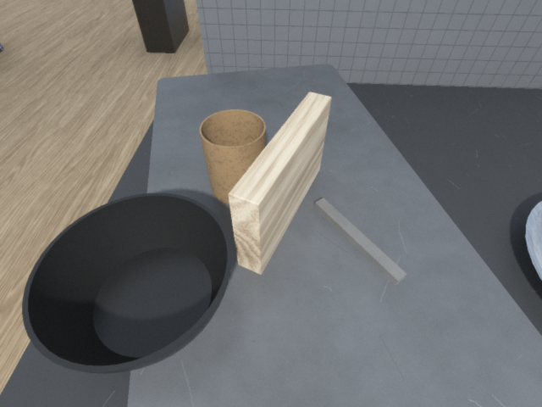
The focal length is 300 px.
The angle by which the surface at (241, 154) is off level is 90 deg.
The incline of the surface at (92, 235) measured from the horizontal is 73 deg.
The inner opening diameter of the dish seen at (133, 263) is 12.3 centimeters.
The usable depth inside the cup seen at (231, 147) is 6.6 centimeters.
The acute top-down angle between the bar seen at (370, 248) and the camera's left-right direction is 55 deg.
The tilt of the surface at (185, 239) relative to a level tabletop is 65 deg.
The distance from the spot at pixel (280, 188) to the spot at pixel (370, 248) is 10.2 centimeters.
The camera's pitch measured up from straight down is 42 deg.
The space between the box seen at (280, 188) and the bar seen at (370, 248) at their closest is 1.4 centimeters.
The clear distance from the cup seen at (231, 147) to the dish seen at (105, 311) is 4.7 centimeters.
